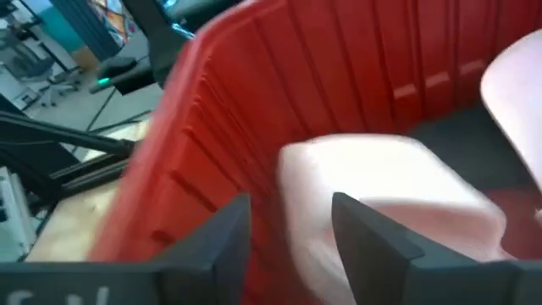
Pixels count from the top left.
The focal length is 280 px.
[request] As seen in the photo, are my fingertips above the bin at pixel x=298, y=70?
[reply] no
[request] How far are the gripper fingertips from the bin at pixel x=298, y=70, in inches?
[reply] 7.4
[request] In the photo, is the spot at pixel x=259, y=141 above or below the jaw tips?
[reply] above
